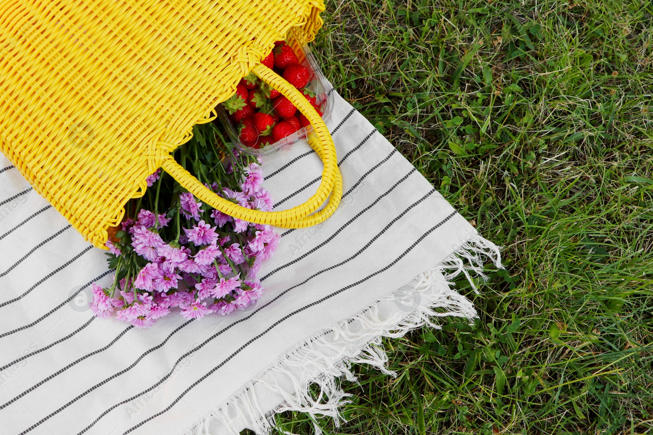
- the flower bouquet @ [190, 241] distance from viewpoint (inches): 24.8
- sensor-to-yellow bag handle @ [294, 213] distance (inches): 23.2
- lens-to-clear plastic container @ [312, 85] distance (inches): 28.3
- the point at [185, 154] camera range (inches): 25.2
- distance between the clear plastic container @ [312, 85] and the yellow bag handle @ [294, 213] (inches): 7.8
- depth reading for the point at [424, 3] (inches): 31.4
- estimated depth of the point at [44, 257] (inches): 27.5
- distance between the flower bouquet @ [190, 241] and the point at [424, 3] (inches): 17.1
